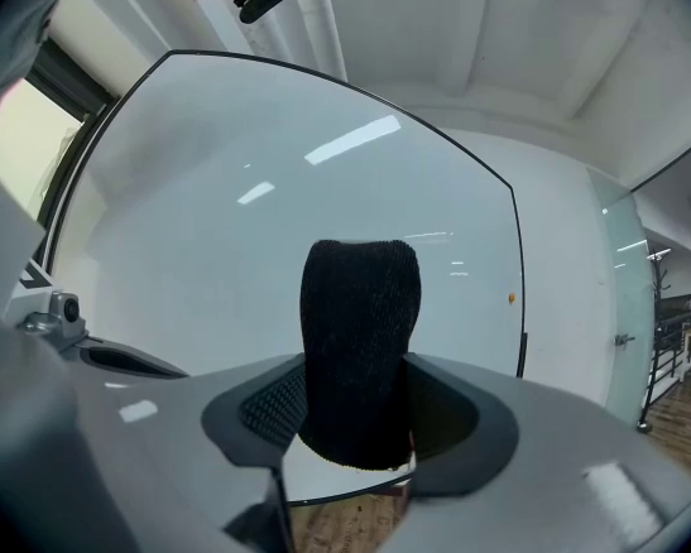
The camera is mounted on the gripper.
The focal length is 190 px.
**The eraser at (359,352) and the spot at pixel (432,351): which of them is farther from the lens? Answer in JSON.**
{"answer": "spot at pixel (432,351)"}

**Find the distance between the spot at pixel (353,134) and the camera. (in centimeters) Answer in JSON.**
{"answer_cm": 33.1}

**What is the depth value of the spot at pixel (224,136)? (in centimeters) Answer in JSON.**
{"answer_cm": 24.3}

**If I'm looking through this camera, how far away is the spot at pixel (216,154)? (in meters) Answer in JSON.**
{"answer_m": 0.240}

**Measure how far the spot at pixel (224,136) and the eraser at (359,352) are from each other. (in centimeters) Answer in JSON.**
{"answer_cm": 37.4}

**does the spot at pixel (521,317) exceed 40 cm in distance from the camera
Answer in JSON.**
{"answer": true}

